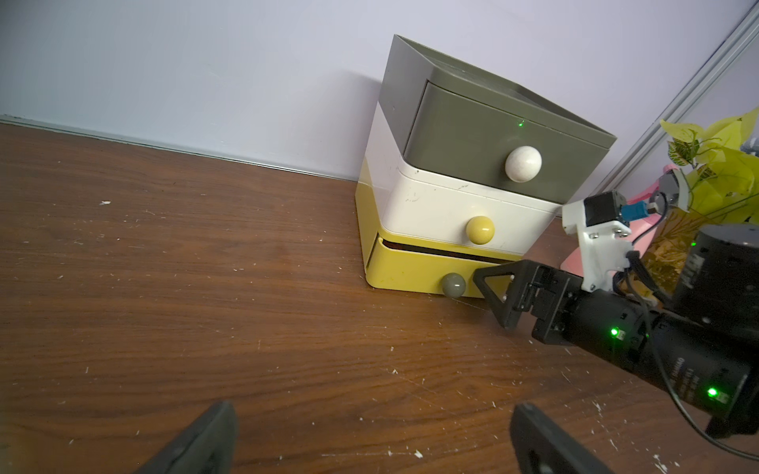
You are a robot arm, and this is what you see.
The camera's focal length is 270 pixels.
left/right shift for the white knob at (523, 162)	12.5cm to the right
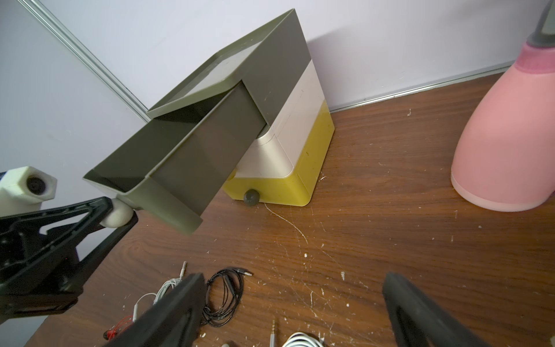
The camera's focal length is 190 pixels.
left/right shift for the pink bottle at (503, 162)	19.7cm to the right
